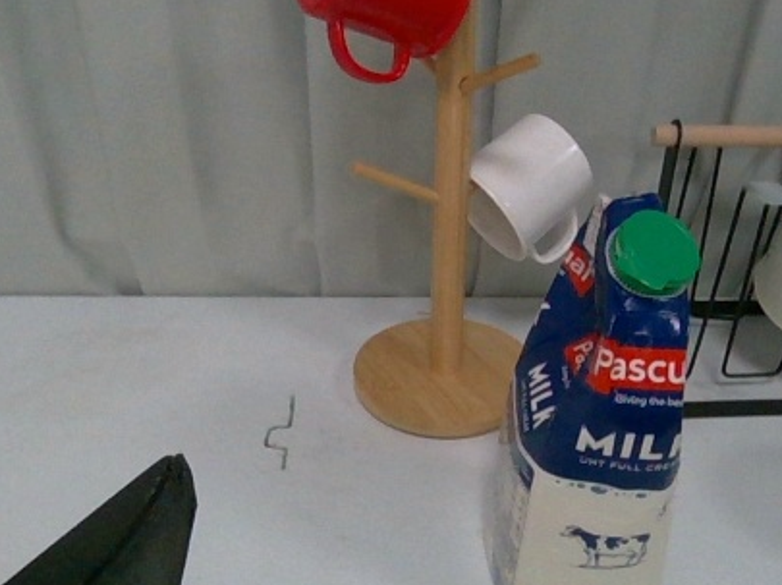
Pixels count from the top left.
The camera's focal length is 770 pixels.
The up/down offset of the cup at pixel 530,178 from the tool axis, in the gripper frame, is 98 mm down.
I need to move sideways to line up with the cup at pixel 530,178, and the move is 55 mm right.
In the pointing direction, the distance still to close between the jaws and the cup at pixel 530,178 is 360 mm.
